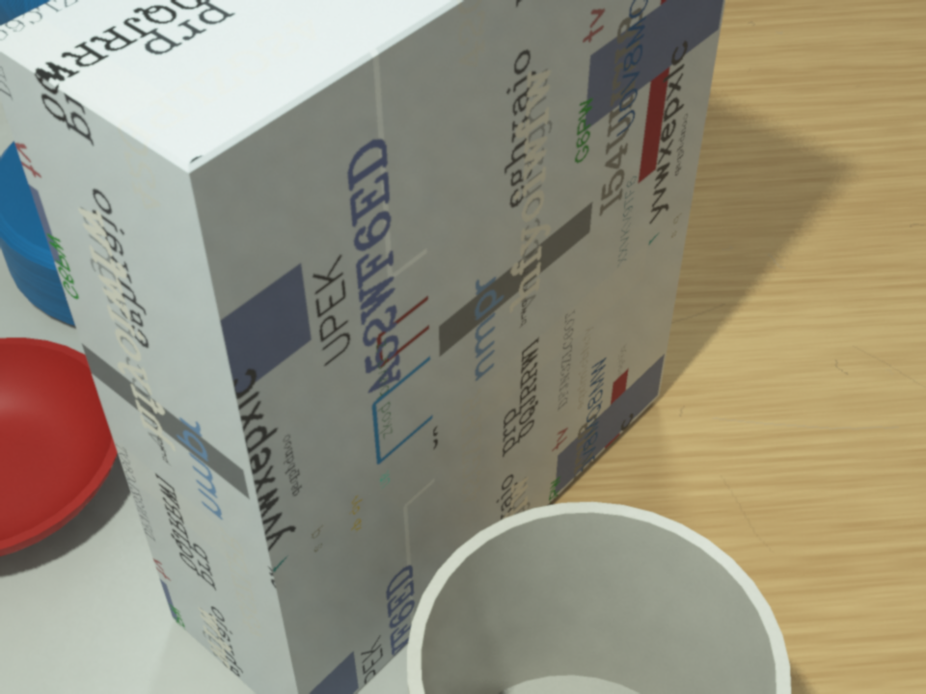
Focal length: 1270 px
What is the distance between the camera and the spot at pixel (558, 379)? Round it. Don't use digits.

Fourteen inches

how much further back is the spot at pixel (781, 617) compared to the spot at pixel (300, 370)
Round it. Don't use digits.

Five inches

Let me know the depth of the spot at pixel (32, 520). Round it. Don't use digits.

Fifteen inches

